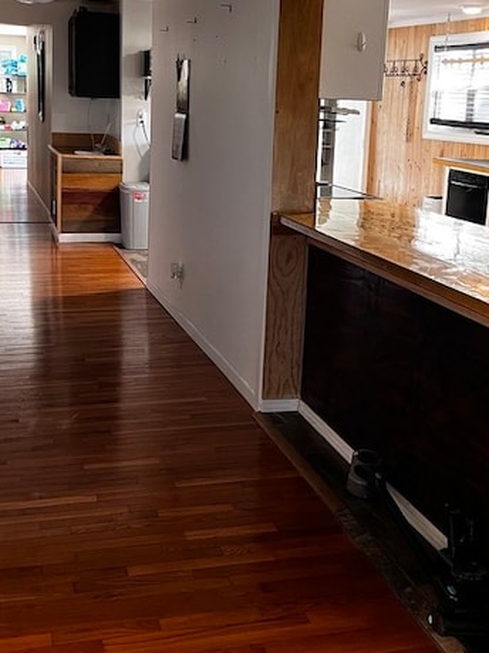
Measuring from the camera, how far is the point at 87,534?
3.04 meters

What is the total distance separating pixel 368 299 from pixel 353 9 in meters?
1.55

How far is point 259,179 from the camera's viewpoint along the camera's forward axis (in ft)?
13.3

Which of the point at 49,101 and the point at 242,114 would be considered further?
the point at 49,101

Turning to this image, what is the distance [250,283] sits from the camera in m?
4.26

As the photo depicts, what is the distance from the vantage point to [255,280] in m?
4.20

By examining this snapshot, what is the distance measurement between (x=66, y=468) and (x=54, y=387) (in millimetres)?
955

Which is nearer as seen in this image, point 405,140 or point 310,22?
point 310,22

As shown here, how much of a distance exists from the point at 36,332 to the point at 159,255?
4.15ft

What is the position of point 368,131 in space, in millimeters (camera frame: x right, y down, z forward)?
(1468, -2299, 9938)

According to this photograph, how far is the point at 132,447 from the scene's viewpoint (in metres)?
3.75

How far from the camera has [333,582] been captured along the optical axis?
2.79 meters

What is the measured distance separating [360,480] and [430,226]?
124 centimetres

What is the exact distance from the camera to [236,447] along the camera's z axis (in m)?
3.79

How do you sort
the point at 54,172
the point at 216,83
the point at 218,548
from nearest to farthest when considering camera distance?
1. the point at 218,548
2. the point at 216,83
3. the point at 54,172

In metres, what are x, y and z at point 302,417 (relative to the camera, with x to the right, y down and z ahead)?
(0.27, 0.43, 4.15)

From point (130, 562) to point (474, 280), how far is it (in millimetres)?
1427

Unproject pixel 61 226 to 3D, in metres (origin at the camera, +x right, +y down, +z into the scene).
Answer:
(-1.75, -0.96, 8.16)

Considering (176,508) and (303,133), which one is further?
(303,133)

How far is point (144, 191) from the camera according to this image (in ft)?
25.5

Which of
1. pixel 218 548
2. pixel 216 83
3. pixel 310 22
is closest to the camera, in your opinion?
pixel 218 548

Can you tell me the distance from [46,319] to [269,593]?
331 cm

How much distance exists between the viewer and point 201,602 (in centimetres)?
267
